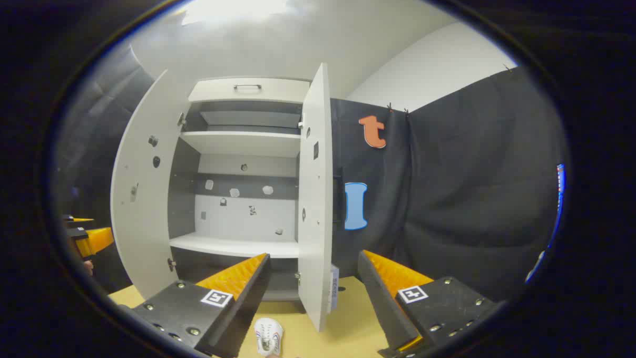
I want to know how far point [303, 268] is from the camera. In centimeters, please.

41.3 centimeters from the camera.

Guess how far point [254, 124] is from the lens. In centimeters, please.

Roughly 80.3 centimeters.

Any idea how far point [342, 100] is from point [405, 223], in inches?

My estimate is 45.7 inches.

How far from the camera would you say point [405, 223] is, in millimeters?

It's 1063 millimeters away.

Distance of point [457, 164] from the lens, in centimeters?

About 77.6 centimeters.

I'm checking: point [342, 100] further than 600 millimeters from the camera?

yes

